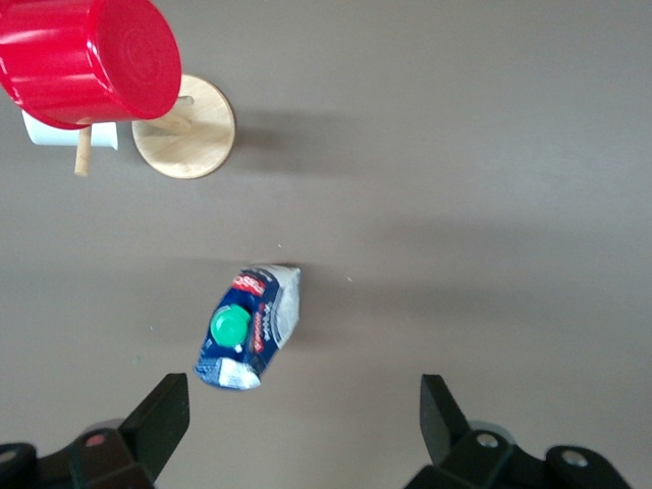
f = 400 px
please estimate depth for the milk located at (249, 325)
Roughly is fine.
34 centimeters or so.

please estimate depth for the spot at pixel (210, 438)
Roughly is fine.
56 centimeters or so.

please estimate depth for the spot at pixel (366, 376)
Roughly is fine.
54 centimeters or so.

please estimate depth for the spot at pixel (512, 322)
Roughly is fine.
53 centimeters or so.

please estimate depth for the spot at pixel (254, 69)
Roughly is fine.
48 centimeters or so.

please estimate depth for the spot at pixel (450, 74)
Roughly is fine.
48 centimeters or so.

